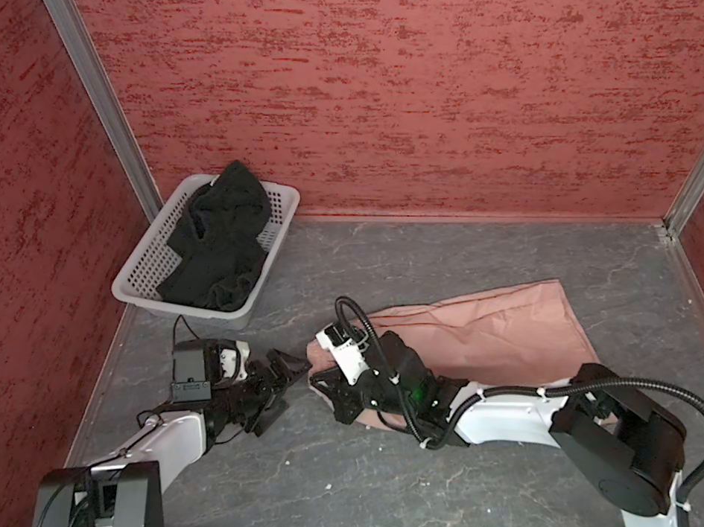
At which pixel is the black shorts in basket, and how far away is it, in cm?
(228, 215), 110.8 cm
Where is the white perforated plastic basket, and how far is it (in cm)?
(281, 199), 116.3 cm
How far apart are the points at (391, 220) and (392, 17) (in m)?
0.46
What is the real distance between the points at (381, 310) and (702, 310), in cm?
68.8
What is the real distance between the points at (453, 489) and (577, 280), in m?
0.52
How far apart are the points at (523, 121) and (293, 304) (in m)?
0.58
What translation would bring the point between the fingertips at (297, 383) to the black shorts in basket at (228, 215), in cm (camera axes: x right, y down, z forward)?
-17.8, -30.5, 19.8
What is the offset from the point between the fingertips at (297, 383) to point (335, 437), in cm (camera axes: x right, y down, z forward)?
6.4, 9.1, 0.2
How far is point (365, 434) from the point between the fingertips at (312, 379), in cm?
14.0
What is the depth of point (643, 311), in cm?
107.7
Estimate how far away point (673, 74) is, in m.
0.99
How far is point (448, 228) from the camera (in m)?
1.23
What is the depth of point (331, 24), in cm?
90.8
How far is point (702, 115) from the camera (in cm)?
105.7
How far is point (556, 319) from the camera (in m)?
1.05
